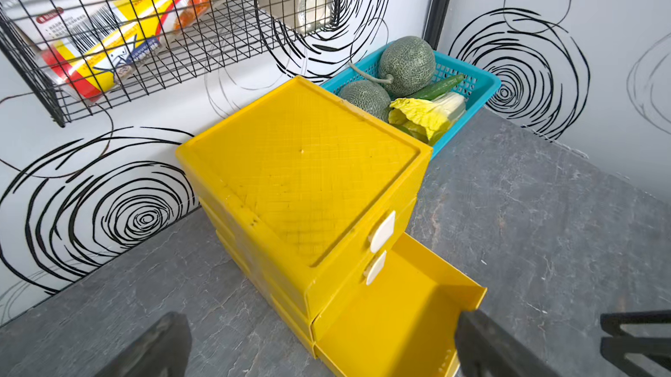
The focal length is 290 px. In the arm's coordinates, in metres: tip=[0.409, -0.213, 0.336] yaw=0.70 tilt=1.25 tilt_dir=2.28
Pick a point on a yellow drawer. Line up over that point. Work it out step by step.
Yellow drawer: pixel (302, 172)
Where the gripper would land: below the image
Gap right in the image ~ -0.021 m
Gap up in the image ~ 0.161 m
Image right, in the arm's axes = (cos(yaw), sin(yaw)) = (cos(0.70), sin(0.70)) = (0.765, 0.644)
Image up, in the arm's axes = (-sin(yaw), cos(yaw)) = (-0.644, 0.765)
Move = gap right * image right + gap up * image up = -0.021 * (0.765, 0.644) + 0.161 * (-0.644, 0.765) = (-0.120, 0.110) m
Goal = tip + move = (0.409, -0.213) + (-0.120, 0.110) = (0.289, -0.103) m
Length of the move = sqrt((-0.120)**2 + 0.110**2) = 0.163 m
Already lined up (within 0.02 m)? 0.163 >= 0.02, so no
